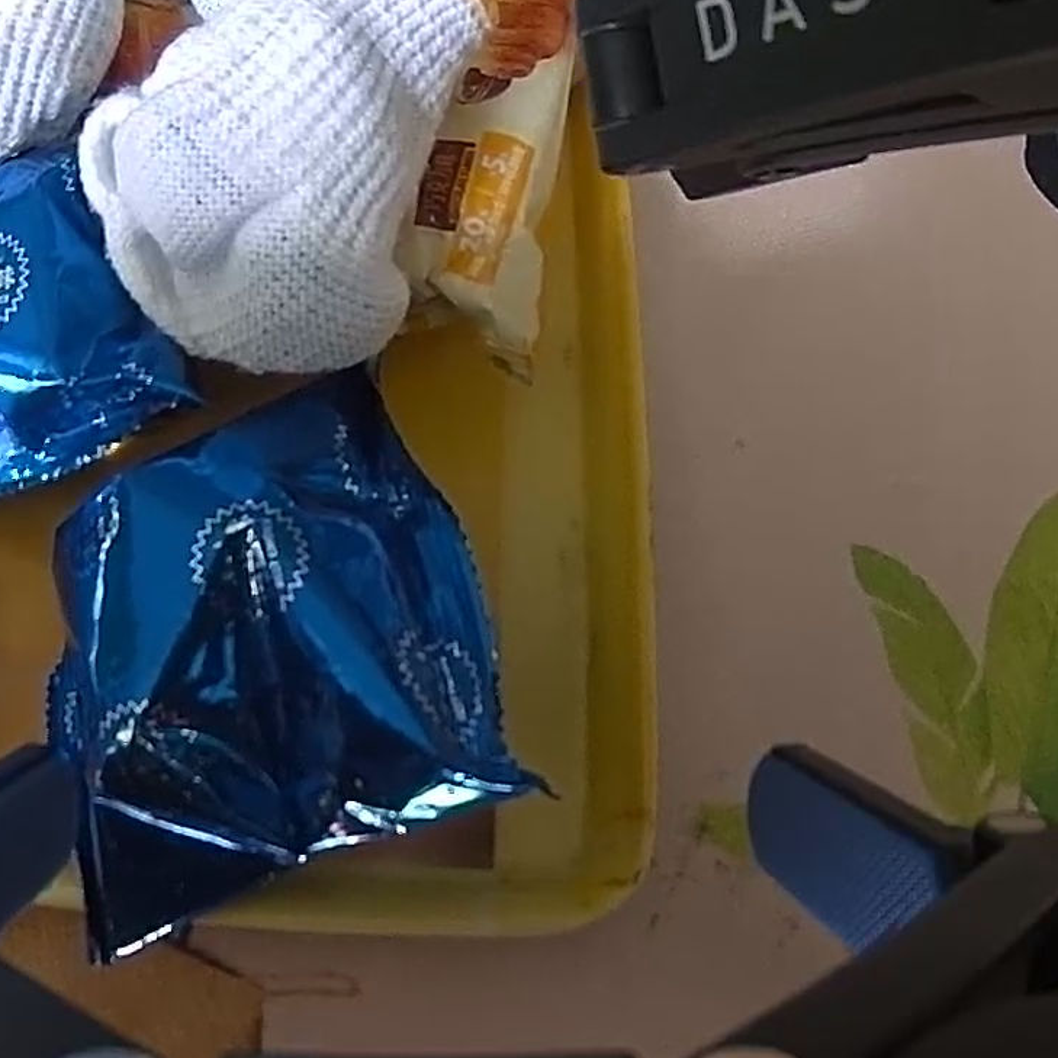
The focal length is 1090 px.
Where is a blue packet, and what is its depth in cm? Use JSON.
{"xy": [275, 682], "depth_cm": 16.1}
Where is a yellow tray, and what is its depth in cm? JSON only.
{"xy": [542, 466], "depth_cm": 22.5}
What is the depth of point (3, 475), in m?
0.197
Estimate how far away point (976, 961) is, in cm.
7.0
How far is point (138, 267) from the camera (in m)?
0.188
